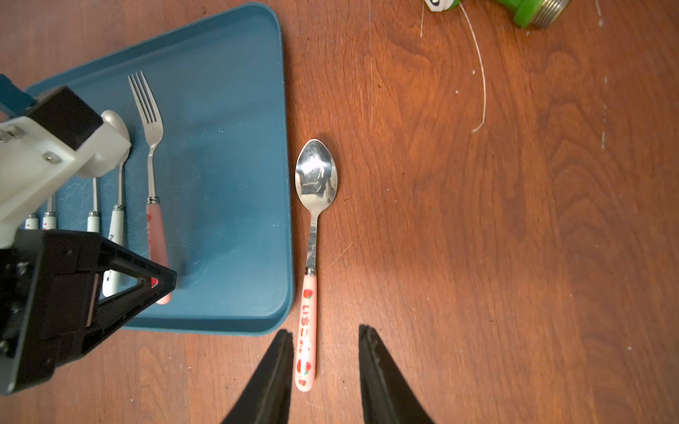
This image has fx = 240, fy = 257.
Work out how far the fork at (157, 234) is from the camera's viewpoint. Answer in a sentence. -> The fork at (157, 234) sits 22cm from the camera.
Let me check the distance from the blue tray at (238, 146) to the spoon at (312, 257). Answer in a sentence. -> The estimated distance from the spoon at (312, 257) to the blue tray at (238, 146) is 11cm.
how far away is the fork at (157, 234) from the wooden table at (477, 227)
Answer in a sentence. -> The real-world distance between the wooden table at (477, 227) and the fork at (157, 234) is approximately 26cm.
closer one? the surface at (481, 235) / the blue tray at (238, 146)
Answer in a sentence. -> In this photo, of the surface at (481, 235) and the blue tray at (238, 146), the one closer to the camera is the surface at (481, 235).
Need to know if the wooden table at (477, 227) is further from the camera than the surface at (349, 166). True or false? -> False
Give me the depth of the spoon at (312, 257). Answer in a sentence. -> The spoon at (312, 257) sits 18cm from the camera.
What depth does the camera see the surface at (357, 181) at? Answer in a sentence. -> From the viewpoint of this photo, the surface at (357, 181) is 18cm away.
